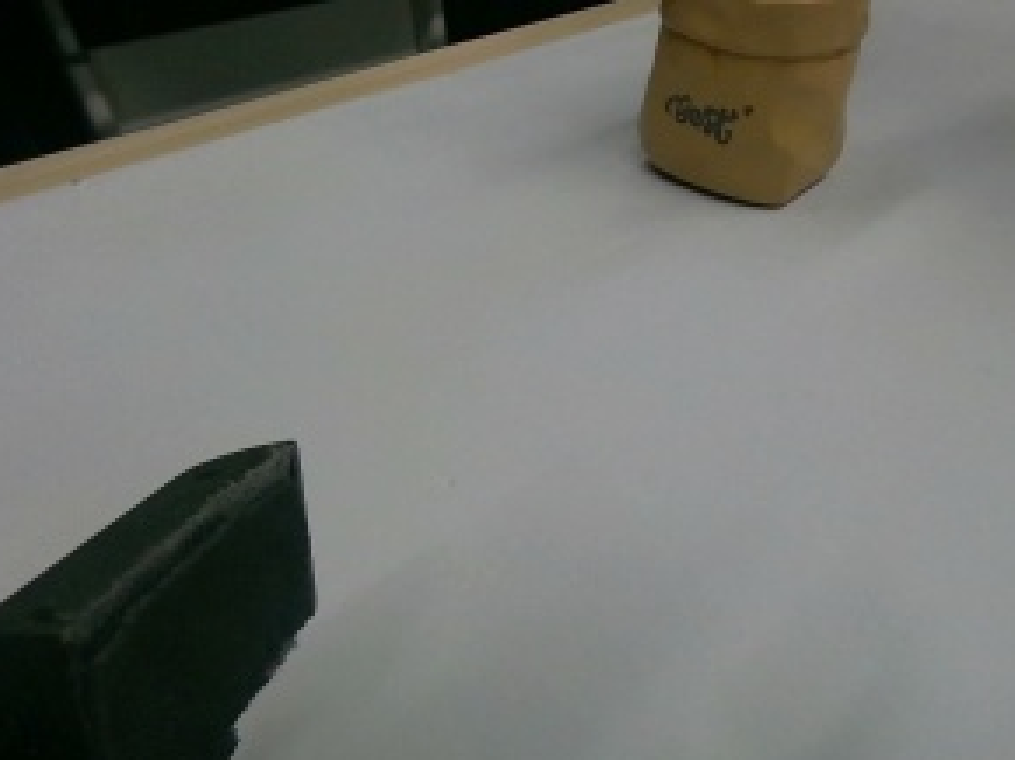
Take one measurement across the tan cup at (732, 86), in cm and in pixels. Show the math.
Real size: about 7.7 cm
Edges: (653, 71), (845, 109)
Size in the image = sqrt((845 - 653)^2 + (109 - 71)^2) = 196 px
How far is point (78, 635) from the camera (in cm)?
5.5
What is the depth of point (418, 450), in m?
0.203
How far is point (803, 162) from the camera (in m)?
0.297
